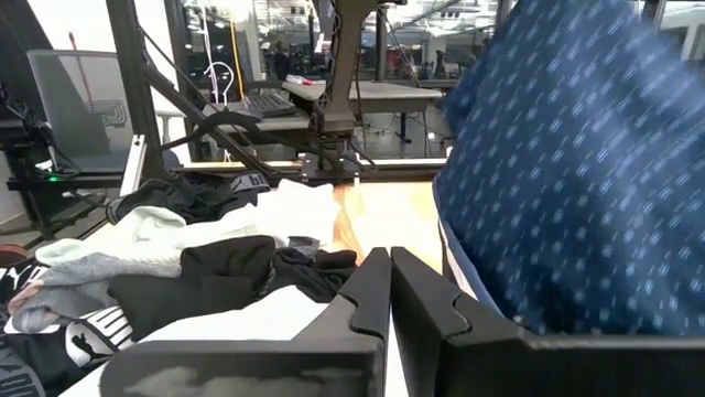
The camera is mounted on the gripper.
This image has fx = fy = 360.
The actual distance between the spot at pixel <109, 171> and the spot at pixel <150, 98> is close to 23cm.
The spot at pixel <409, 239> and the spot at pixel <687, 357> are 49cm apart.
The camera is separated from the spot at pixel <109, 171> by 79cm.
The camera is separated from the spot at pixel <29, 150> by 70cm.
